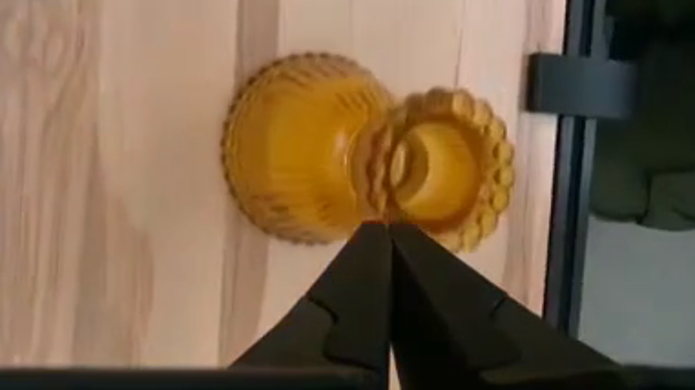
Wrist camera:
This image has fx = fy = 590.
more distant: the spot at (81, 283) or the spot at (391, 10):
the spot at (391, 10)
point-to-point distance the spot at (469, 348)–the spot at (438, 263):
24 millimetres
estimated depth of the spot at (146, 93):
198 millimetres
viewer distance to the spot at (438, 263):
87 millimetres
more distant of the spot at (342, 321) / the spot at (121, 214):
the spot at (121, 214)
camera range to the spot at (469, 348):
64 millimetres
